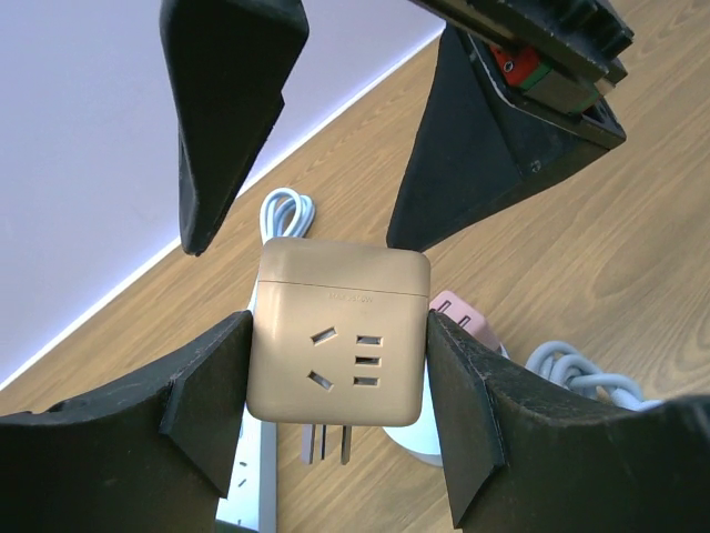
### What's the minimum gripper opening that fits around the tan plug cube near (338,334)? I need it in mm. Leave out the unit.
53

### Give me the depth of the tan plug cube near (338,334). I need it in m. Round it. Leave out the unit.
0.13

